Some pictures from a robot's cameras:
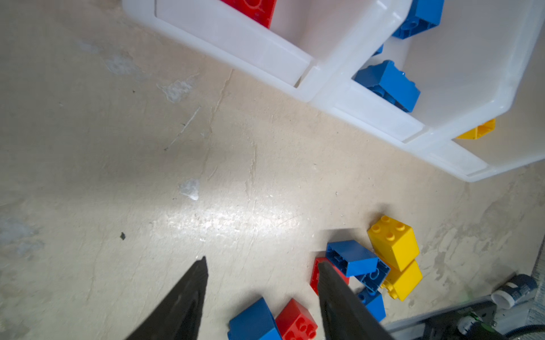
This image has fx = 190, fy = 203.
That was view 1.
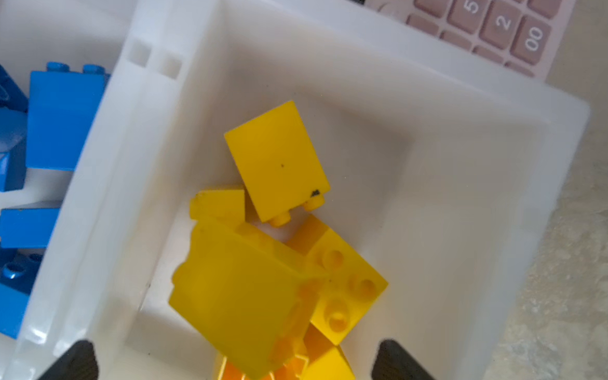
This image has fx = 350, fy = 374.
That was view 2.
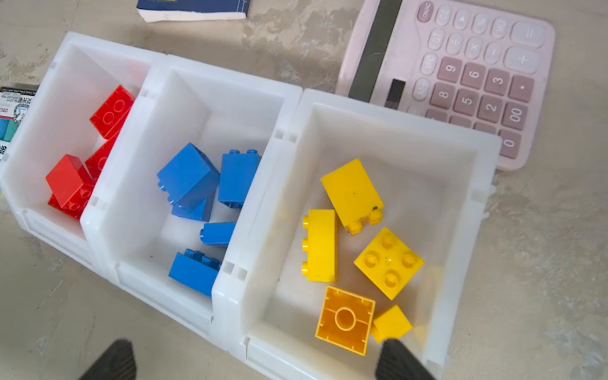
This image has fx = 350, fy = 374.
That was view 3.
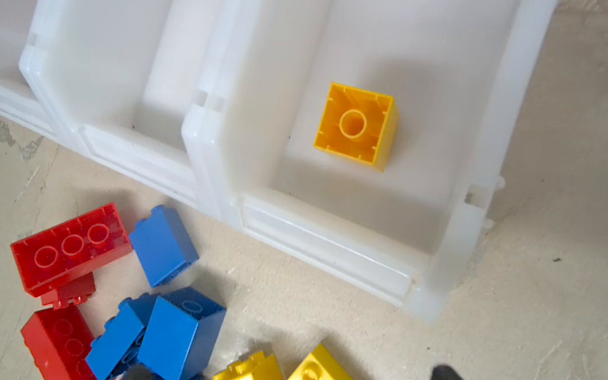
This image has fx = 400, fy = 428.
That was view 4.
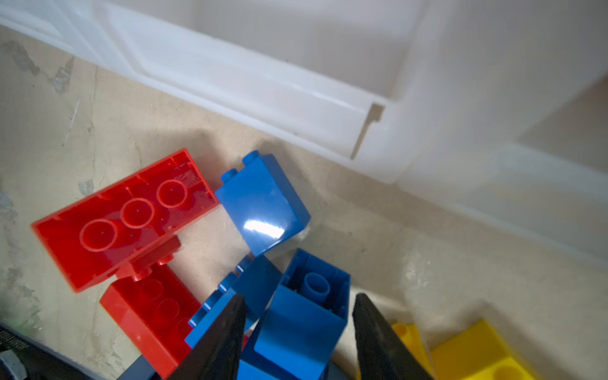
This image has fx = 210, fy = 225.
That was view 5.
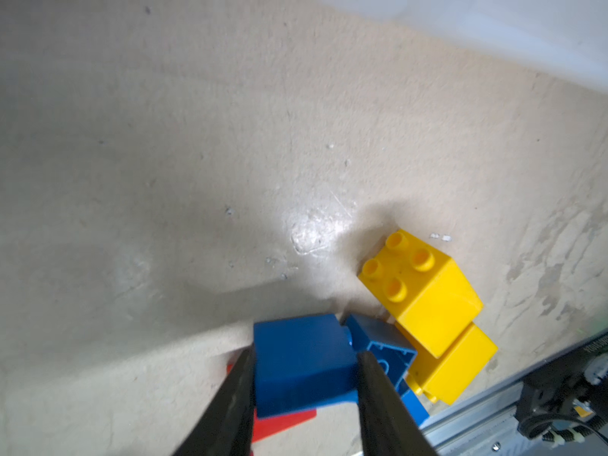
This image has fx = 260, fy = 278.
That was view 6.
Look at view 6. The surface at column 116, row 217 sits 0.09 meters from the camera.
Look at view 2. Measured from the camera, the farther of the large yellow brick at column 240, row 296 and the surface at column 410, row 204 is the surface at column 410, row 204.
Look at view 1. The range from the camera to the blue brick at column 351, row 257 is 0.19 meters.
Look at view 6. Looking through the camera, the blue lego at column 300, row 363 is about 0.09 meters away.
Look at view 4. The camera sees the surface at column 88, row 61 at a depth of 0.24 meters.
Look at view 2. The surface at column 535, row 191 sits 0.11 meters from the camera.
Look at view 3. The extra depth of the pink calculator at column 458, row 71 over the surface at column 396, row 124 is 0.06 meters.
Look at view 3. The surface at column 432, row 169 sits 0.26 meters from the camera.
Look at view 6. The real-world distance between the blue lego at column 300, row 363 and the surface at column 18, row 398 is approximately 0.10 meters.
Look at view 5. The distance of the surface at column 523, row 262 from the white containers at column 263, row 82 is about 0.13 meters.
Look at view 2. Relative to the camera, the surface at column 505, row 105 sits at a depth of 0.11 meters.
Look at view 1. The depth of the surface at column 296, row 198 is 0.19 meters.
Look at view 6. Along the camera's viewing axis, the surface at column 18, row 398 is 0.10 meters out.
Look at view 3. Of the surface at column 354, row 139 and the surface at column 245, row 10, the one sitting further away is the surface at column 245, row 10.
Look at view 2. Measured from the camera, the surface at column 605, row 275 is 0.21 meters away.
